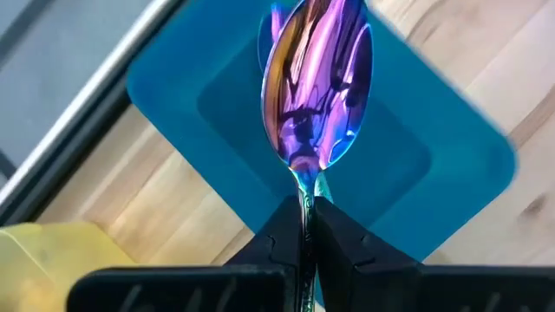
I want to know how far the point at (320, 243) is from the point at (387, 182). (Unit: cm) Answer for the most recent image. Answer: roughly 14 cm
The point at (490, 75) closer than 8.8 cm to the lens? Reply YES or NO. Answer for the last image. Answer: NO
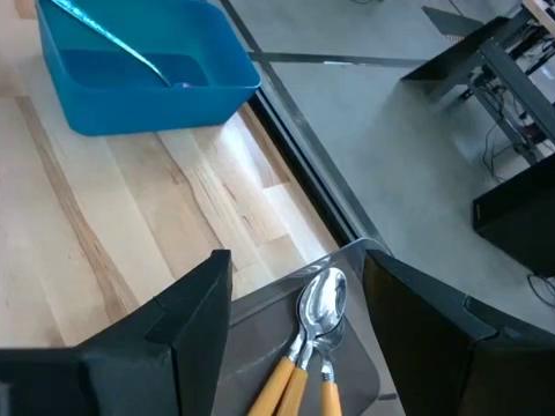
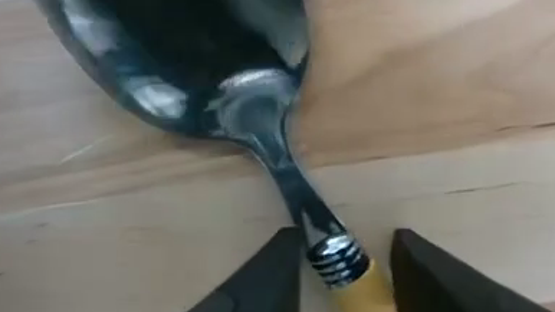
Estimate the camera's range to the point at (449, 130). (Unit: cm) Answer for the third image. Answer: roughly 9 cm
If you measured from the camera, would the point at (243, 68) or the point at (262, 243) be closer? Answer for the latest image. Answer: the point at (243, 68)
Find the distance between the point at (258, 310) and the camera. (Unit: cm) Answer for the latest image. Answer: roughly 7 cm
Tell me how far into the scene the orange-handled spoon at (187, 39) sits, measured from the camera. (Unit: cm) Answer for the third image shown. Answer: roughly 8 cm
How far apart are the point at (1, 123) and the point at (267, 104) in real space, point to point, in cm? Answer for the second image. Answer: roughly 27 cm
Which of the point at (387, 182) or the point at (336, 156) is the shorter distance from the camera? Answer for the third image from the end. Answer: the point at (336, 156)
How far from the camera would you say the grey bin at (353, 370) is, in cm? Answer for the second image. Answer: roughly 34 cm
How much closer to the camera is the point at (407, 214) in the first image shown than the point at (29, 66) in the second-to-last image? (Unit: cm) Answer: 15 cm
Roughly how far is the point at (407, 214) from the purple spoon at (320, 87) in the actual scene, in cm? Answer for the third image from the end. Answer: roughly 14 cm
